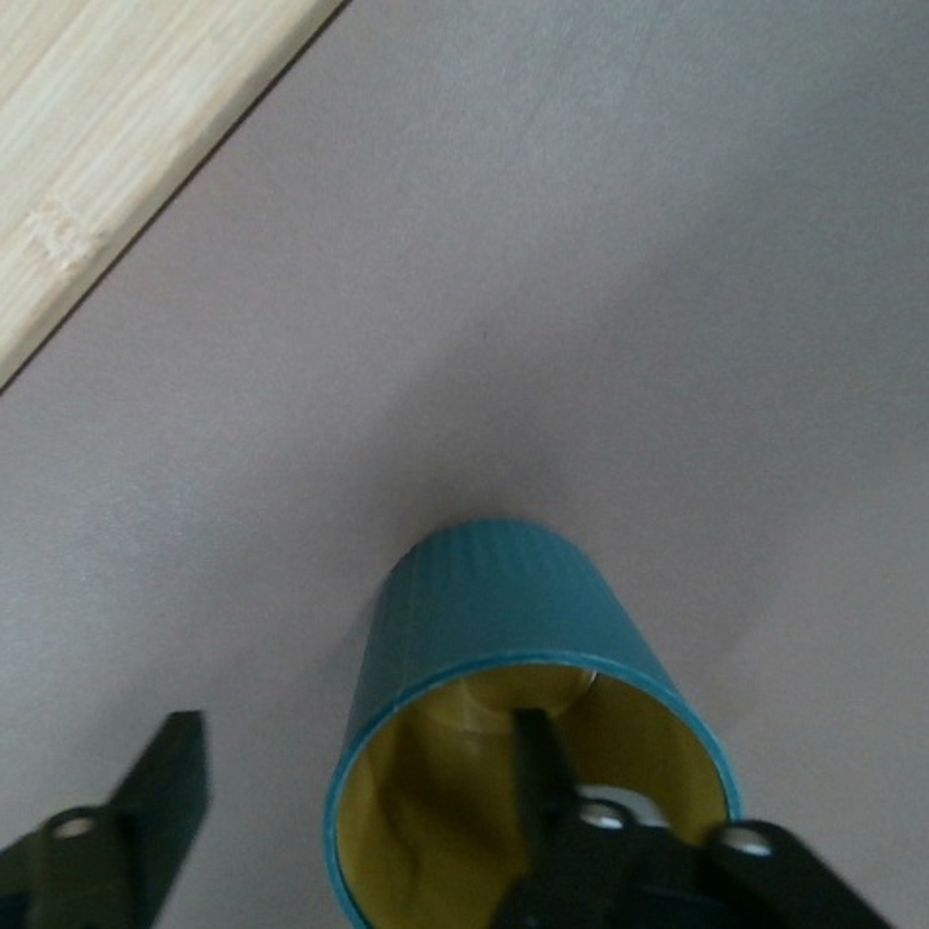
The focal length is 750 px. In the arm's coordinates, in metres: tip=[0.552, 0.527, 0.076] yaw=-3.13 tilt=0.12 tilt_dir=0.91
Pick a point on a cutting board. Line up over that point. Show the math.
Cutting board: at (39, 124)
Going straight down, the gripper lands at: (358, 740)
Error right in the picture ≈ -0.087 m
Error up in the picture ≈ 0.141 m
Picture right, in the arm's axes = (cos(yaw), sin(yaw)) = (cos(-3.13), sin(-3.13)) = (-1.000, -0.012)
Picture up, in the arm's axes = (-sin(yaw), cos(yaw)) = (0.012, -1.000)
Move = error right × picture right + error up × picture up = -0.087 × (-1.000, -0.012) + 0.141 × (0.012, -1.000) = (0.089, -0.140) m
New position = tip + move = (0.552, 0.527) + (0.089, -0.140) = (0.641, 0.387) m
Distance to move = √(0.089² + (-0.140)²) = 0.166 m
Already lined up (within 0.02 m)? 0.166 ≥ 0.02, so no
